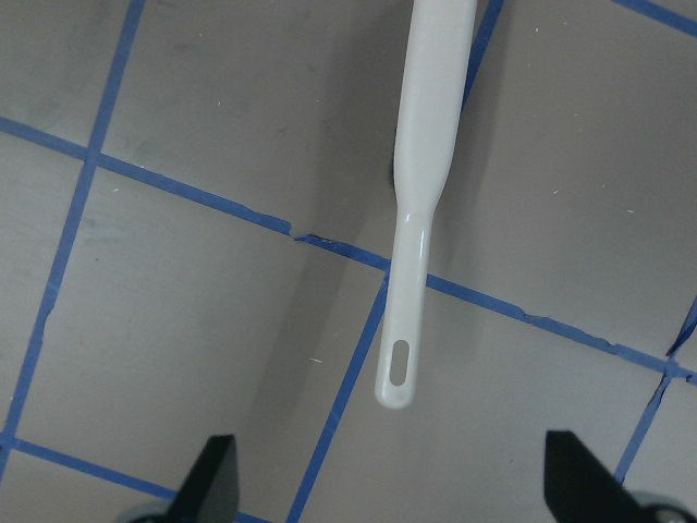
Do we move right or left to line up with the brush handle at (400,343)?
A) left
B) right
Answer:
B
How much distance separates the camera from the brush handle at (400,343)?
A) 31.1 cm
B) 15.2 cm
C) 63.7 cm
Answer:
A
